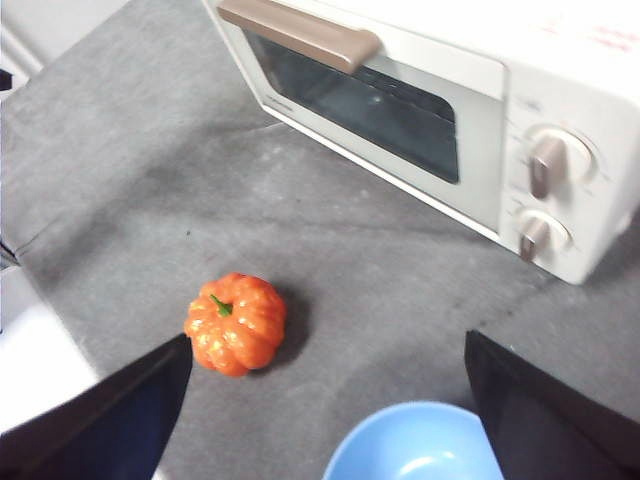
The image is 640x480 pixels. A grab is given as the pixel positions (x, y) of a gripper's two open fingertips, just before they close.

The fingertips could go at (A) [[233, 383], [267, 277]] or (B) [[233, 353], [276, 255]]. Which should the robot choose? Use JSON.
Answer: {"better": "A", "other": "finger_hits_object"}

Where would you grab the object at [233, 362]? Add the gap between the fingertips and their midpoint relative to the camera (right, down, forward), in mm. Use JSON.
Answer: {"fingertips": [[211, 376], [267, 279]], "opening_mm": 90, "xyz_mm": [-72, 72, 373]}

